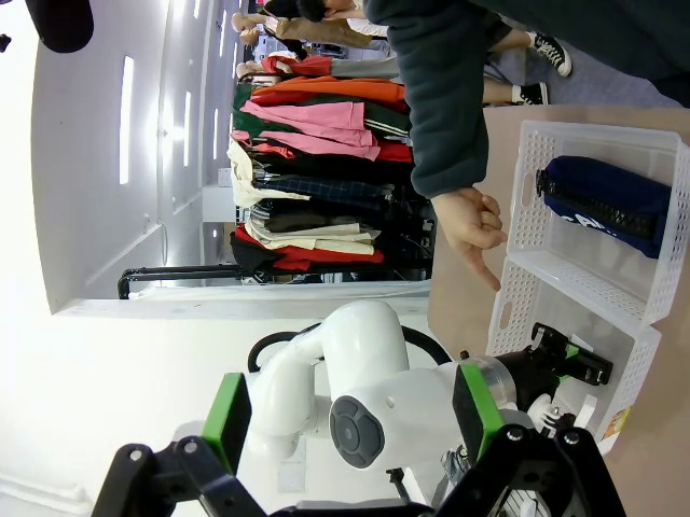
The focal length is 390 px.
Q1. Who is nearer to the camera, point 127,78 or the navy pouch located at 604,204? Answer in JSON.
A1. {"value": "navy pouch located at 604,204"}

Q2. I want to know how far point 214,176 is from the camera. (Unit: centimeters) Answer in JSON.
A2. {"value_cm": 587}

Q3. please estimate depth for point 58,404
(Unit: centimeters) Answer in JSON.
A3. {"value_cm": 189}

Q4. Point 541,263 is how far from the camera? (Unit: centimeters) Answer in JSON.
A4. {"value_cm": 53}

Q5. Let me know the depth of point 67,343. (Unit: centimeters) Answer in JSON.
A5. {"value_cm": 184}

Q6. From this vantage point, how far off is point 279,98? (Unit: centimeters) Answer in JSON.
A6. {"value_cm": 176}

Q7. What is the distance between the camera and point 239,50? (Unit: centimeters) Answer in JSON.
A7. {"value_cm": 569}

